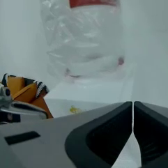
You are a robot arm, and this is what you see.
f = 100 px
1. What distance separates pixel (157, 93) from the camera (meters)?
Depth: 0.453 m.
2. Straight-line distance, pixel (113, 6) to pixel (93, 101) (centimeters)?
Looks like 26.2 cm.
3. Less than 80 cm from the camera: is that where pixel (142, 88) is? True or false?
true
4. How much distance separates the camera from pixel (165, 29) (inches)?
The camera is 11.4 in from pixel (165, 29).
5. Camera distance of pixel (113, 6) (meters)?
Depth: 0.242 m.
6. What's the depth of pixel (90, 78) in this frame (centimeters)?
35.4 cm from the camera.
